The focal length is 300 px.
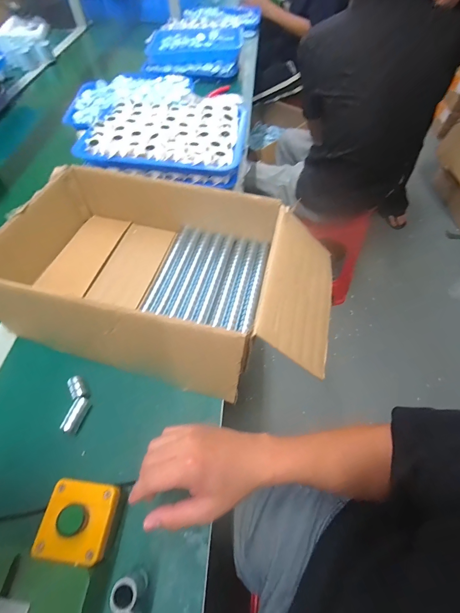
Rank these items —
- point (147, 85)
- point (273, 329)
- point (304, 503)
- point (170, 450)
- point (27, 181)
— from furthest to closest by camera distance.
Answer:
point (27, 181) > point (147, 85) > point (304, 503) > point (273, 329) > point (170, 450)

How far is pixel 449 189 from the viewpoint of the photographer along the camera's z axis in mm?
1678

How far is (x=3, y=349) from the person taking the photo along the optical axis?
494 millimetres

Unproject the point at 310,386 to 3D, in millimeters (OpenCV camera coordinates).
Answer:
(321, 319, 1180)

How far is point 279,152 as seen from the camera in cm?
130.4

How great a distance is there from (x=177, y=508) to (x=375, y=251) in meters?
1.720

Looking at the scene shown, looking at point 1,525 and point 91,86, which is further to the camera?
point 91,86

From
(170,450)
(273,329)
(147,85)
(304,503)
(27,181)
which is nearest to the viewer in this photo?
(170,450)

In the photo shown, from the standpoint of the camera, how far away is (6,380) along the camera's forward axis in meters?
0.453

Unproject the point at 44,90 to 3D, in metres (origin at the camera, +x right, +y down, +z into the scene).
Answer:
(-0.812, -0.945, 1.304)

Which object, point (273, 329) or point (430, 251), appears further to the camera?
point (430, 251)

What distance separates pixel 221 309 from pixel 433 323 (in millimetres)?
1689

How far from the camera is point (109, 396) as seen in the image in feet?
1.462

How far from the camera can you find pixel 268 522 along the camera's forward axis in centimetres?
47.3

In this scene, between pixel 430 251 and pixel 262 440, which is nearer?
pixel 262 440

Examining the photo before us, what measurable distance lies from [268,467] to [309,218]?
37.63 inches

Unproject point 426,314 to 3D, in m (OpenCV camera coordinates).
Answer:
(1.126, 0.043, 1.701)

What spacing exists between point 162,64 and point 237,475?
128.8cm

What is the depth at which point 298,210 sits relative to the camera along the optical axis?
1.072 m

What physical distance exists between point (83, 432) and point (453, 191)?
2059 mm

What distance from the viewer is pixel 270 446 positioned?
1.063 ft

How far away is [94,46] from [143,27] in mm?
260

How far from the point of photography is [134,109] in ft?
2.224
